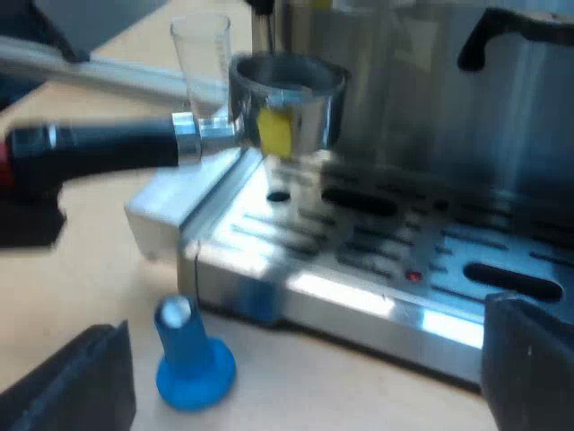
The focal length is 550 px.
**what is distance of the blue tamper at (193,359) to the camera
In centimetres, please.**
32.7 cm

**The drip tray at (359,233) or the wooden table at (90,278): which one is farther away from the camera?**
The wooden table

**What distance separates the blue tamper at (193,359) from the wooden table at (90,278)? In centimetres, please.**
15.0 cm

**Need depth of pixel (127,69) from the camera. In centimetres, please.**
62.1 cm

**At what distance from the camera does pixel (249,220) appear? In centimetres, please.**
38.2 cm

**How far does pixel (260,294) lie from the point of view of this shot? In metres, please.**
0.357 m

